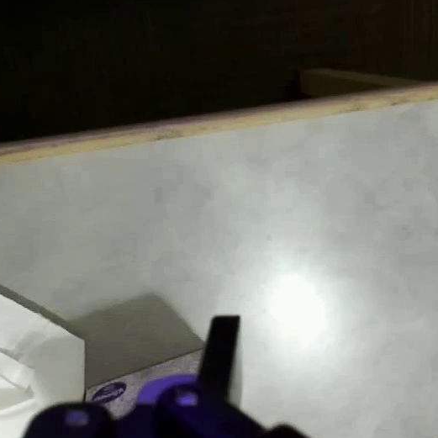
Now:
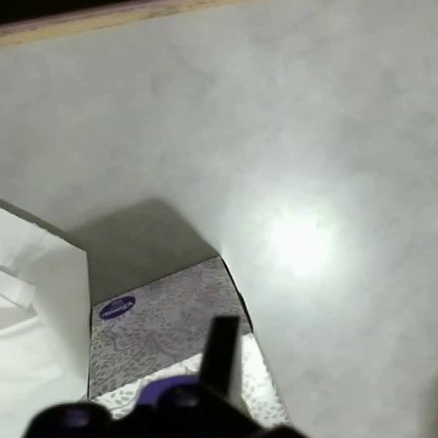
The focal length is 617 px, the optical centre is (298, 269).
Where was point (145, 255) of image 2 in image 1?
[138, 345]
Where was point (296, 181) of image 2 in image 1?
[282, 283]
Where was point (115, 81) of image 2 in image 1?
[122, 191]
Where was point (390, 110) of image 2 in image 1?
[371, 224]
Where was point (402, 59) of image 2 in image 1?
[383, 180]
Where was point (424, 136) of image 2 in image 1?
[402, 248]
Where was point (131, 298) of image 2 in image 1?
[122, 385]
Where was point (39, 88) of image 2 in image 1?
[54, 196]
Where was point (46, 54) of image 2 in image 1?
[63, 167]
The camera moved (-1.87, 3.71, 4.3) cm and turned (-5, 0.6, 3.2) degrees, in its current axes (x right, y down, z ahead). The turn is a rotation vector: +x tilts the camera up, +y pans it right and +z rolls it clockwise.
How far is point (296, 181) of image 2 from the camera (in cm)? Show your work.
Match in image 1: (282, 283)
Lens distortion: small
With the camera's turn undone = (282, 283) rotated by (5, -0.6, -3.2) degrees = (275, 230)
Shift in y = 230 - 181 = 49 px
Pixels from centre = 230 - 269 = -39 px
Depth = (focal length * move down - pixels from centre * move ahead) / shift = (617 * 3.71 - (-39) * 4.3) / 49 = (2289.07 - (-167.7)) / 49 = 2456.77 / 49 = 50.1 cm
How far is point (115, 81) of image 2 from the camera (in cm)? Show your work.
Match in image 1: (122, 191)
Lens distortion: small
With the camera's turn undone = (122, 191) rotated by (5, -0.6, -3.2) degrees = (107, 146)
Shift in y = 146 - 81 = 65 px
Pixels from centre = 146 - 269 = -123 px
Depth = (focal length * move down - pixels from centre * move ahead) / shift = (617 * 3.71 - (-123) * 4.3) / 65 = (2289.07 - (-528.9)) / 65 = 2817.97 / 65 = 43.4 cm
